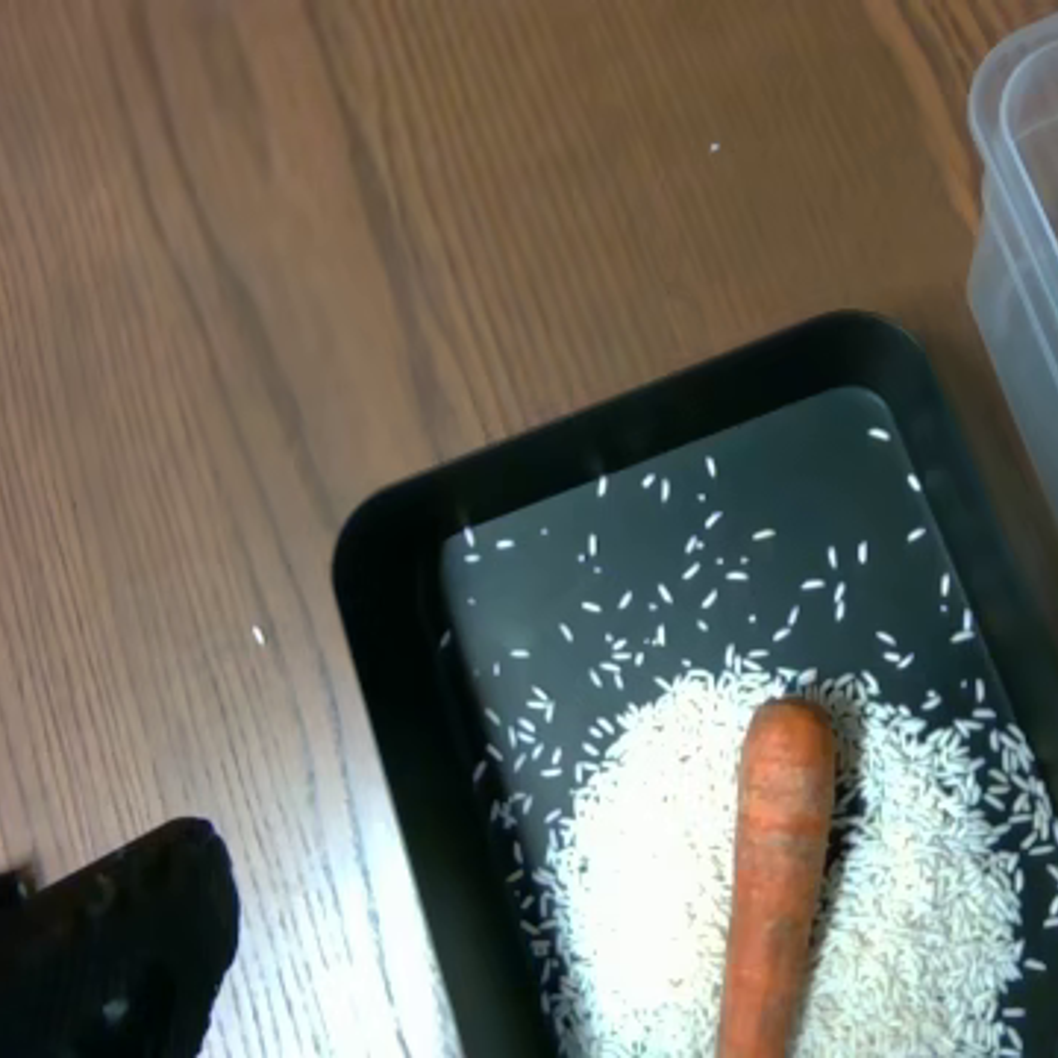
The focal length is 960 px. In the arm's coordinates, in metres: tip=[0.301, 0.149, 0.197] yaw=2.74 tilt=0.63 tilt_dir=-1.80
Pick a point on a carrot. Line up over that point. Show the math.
Carrot: at (789, 768)
Where the gripper would land: (748, 754)
Error right in the image ≈ 0.011 m
Error up in the image ≈ -0.004 m
Image right, in the arm's axes = (cos(yaw), sin(yaw)) = (cos(2.74), sin(2.74)) = (-0.920, 0.391)
Image up, in the arm's axes = (-sin(yaw), cos(yaw)) = (-0.391, -0.920)
Move = error right * image right + error up * image up = 0.011 * (-0.920, 0.391) + (-0.004) * (-0.391, -0.920) = (-0.009, 0.008) m
Target = tip + move = (0.301, 0.149) + (-0.009, 0.008) = (0.292, 0.157) m
Distance to move = sqrt((-0.009)^2 + 0.008^2) = 0.012 m
Lined up to begin with (within 0.02 m)? 0.012 < 0.02, so yes
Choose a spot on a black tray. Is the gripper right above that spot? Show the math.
Black tray: at (442, 612)
Where the gripper would land: (748, 754)
Error right in the image ≈ -0.103 m
Error up in the image ≈ 0.043 m
Image right, in the arm's axes = (cos(yaw), sin(yaw)) = (cos(2.74), sin(2.74)) = (-0.920, 0.391)
Image up, in the arm's axes = (-sin(yaw), cos(yaw)) = (-0.391, -0.920)
Move = error right * image right + error up * image up = -0.103 * (-0.920, 0.391) + 0.043 * (-0.391, -0.920) = (0.078, -0.080) m
Target = tip + move = (0.301, 0.149) + (0.078, -0.080) = (0.379, 0.069) m
Distance to move = sqrt(0.078^2 + (-0.080)^2) = 0.112 m
Lined up (within 0.02 m)? 0.112 >= 0.02, so no
